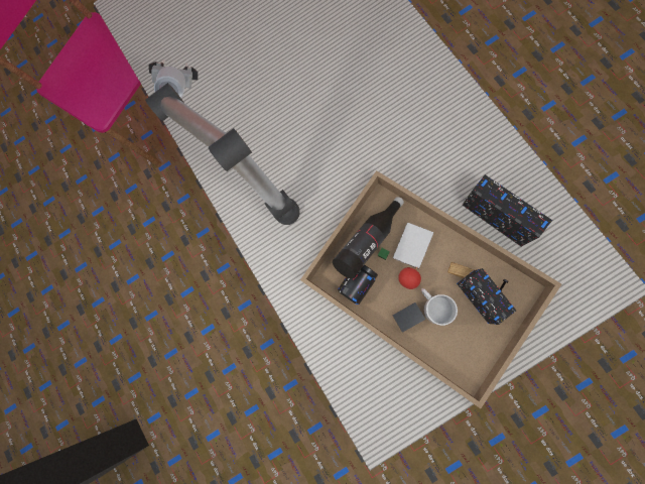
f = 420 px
Judging by eye, the bottle near [366, 241] is 1.18 m from the camera.
The 3D distance between the box near [506, 212] and the block near [408, 317] comes to 0.39 m.
In this image, the depth of the block near [408, 317] is roughly 1.22 m.
The camera sees the mug near [439, 309] at a depth of 1.24 m.
Along the camera's viewing axis, the box near [506, 212] is 1.12 m out.
